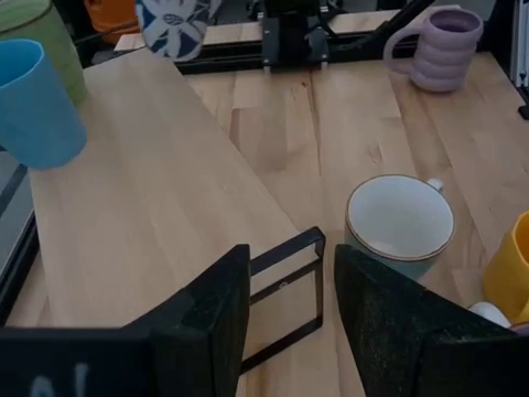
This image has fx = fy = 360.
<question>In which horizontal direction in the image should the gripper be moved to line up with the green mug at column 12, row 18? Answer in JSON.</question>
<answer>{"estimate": "left"}</answer>
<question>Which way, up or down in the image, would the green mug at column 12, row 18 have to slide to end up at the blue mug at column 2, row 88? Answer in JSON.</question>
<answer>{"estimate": "down"}</answer>
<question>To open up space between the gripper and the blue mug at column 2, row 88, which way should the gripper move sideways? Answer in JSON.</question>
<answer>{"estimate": "right"}</answer>
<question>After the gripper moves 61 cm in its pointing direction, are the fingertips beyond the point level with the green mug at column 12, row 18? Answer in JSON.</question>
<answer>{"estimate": true}</answer>
